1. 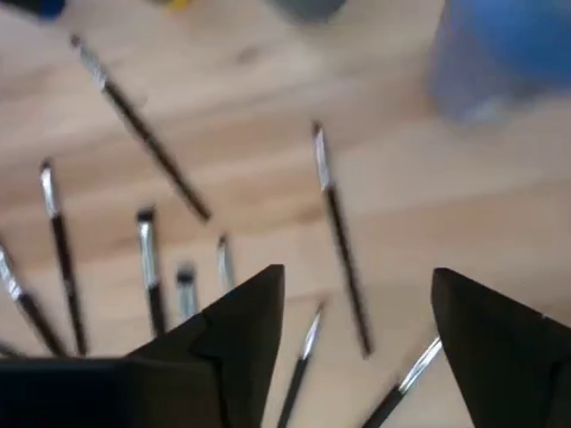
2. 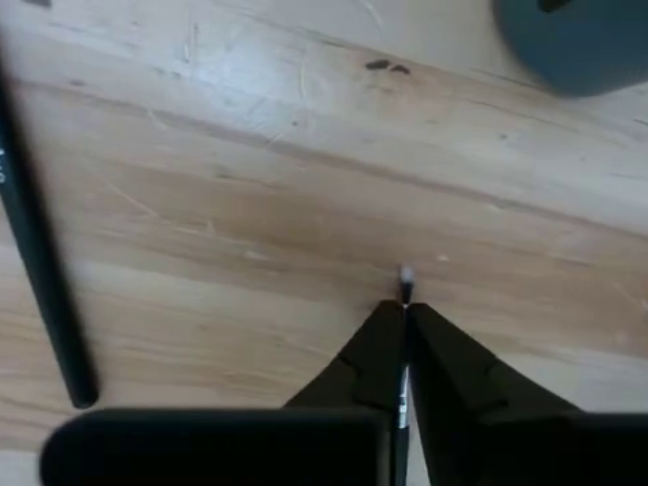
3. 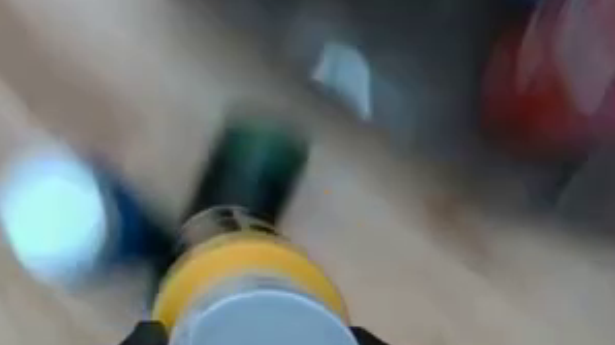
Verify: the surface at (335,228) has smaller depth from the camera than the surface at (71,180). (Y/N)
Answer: N
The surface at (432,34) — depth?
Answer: approximately 10.5 inches
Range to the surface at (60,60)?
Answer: approximately 10.1 inches
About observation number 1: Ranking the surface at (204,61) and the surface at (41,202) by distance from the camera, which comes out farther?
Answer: the surface at (41,202)
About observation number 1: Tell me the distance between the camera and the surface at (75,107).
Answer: approximately 10.5 inches
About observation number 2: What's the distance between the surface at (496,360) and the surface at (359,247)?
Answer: approximately 1.5 inches
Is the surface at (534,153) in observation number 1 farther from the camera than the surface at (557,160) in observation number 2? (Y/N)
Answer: Y
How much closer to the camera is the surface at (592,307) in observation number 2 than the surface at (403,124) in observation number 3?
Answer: 6.1 inches
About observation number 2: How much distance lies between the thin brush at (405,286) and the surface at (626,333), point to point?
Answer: approximately 2.5 inches
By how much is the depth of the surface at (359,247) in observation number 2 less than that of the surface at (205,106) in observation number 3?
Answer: 6.4 inches
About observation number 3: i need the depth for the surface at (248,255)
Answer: approximately 4.4 inches
